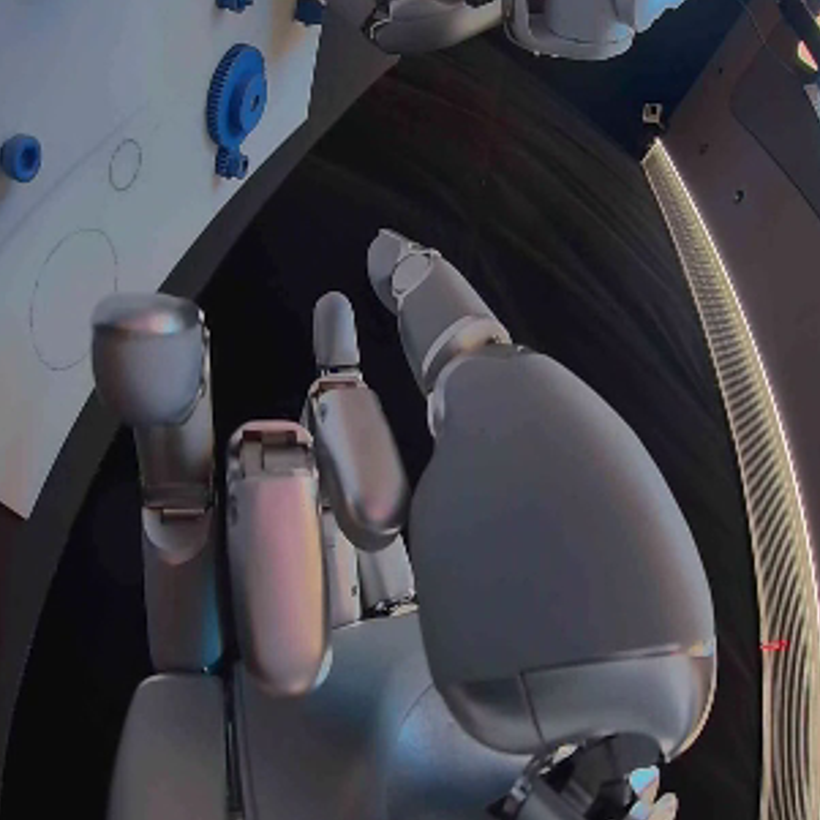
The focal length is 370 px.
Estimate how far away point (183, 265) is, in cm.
24.4
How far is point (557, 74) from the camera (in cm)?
224.6
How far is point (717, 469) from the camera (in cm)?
106.7
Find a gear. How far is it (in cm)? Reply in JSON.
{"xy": [235, 91], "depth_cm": 19.0}
